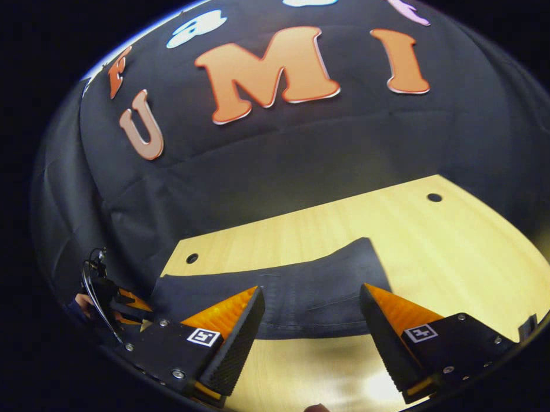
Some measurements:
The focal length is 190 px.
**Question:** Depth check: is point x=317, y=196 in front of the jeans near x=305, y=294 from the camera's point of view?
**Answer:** No.

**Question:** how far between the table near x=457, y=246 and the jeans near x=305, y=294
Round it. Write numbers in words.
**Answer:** Thirty-nine centimetres.

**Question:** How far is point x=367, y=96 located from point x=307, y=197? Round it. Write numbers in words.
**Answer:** Forty-two centimetres.

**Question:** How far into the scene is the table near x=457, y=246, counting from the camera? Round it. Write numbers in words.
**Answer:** Twenty-eight centimetres.

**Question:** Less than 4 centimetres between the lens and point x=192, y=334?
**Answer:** No.

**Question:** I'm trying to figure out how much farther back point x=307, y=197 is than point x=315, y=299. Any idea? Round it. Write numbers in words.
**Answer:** Thirty-three centimetres.

